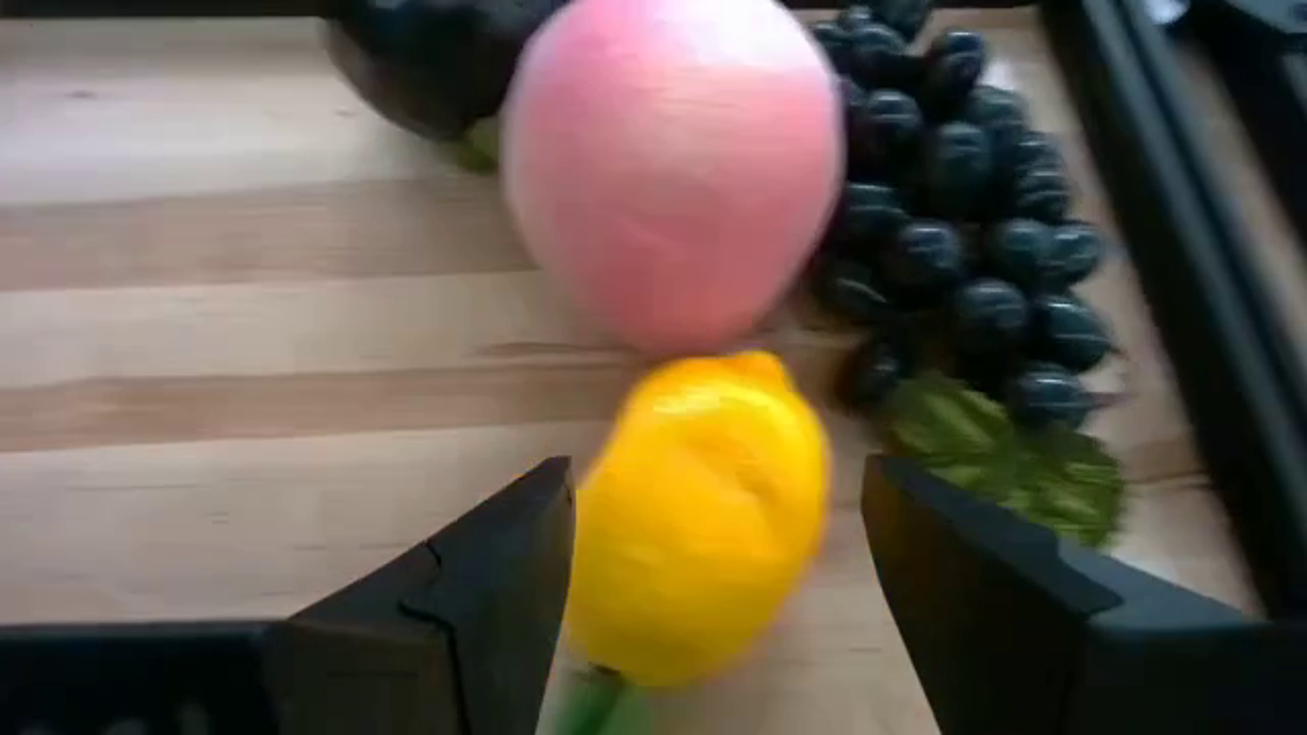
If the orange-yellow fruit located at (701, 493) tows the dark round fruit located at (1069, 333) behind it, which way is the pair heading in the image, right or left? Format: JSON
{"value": "left"}
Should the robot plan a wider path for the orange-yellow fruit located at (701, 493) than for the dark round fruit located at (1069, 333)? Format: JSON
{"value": "yes"}
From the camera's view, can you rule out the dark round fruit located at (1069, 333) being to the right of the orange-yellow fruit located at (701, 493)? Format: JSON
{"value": "no"}
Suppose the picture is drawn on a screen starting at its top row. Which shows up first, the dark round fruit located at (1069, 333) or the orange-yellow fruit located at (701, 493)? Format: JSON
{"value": "the dark round fruit"}
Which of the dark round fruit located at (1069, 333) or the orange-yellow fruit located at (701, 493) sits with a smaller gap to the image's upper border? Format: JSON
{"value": "the dark round fruit"}
